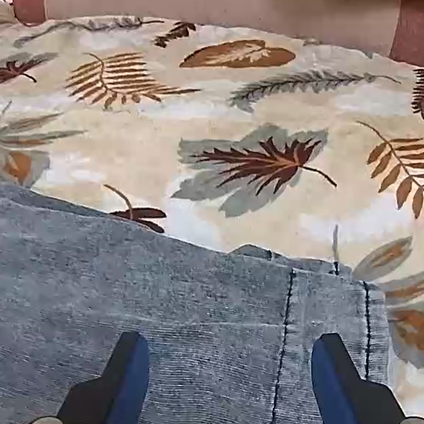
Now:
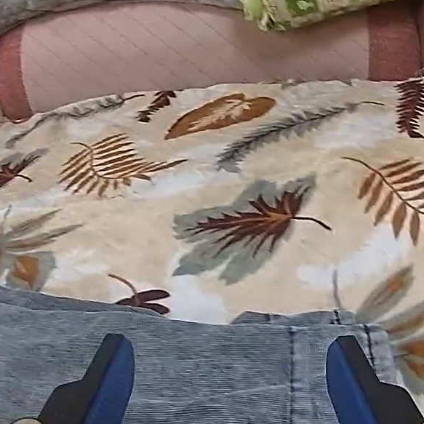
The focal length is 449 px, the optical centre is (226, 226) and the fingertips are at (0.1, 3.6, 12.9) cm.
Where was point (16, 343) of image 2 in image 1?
out of view
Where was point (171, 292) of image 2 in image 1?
[167, 213]
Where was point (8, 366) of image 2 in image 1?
out of view
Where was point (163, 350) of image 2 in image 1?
[157, 267]
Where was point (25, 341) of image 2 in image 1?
[9, 235]
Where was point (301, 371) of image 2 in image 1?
[297, 314]
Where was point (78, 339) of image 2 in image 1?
[68, 241]
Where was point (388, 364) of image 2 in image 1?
[382, 325]
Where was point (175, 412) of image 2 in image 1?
[163, 333]
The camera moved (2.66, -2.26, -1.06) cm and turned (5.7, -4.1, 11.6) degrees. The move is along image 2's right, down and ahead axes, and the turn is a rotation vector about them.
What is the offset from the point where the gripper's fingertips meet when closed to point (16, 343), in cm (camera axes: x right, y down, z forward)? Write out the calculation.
Same point in image 1: out of view, so can't triangulate
Depth by eye ≈ 29.8 cm
Right of the camera ≈ -15.6 cm
Down from the camera ≈ 8.7 cm
Offset = (right, down, depth) − fingertips = (-15.6, 8.7, 29.8) − (0.1, 3.6, 12.9) = (-15.7, 5.1, 16.9) cm
If I closed now, would that point be between the fingertips? no
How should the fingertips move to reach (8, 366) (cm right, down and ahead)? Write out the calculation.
Same point in image 1: out of view, so can't triangulate
Depth by eye ≈ 28.3 cm
Right of the camera ≈ -15.6 cm
Down from the camera ≈ 10.0 cm
Offset = (right, down, depth) − fingertips = (-15.6, 10.0, 28.3) − (0.1, 3.6, 12.9) = (-15.7, 6.4, 15.4) cm
If I closed now, would that point be between the fingertips? no
